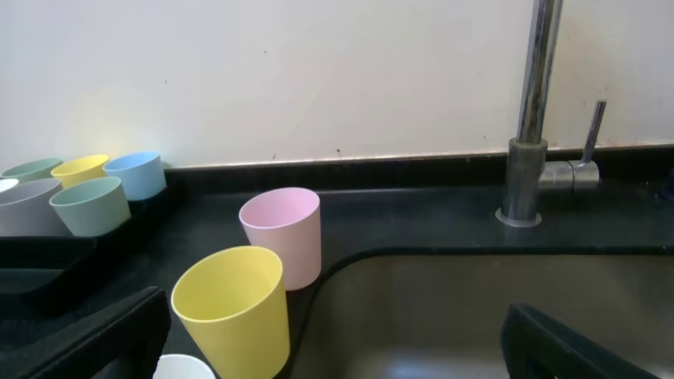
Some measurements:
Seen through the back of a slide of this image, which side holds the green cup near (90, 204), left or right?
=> Right.
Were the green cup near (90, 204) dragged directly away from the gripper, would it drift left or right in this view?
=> Left.
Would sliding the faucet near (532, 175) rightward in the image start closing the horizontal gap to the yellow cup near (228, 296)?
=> No.
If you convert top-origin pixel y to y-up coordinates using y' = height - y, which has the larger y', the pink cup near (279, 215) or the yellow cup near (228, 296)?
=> The pink cup.
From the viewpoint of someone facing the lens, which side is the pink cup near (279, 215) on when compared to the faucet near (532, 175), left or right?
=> Right.
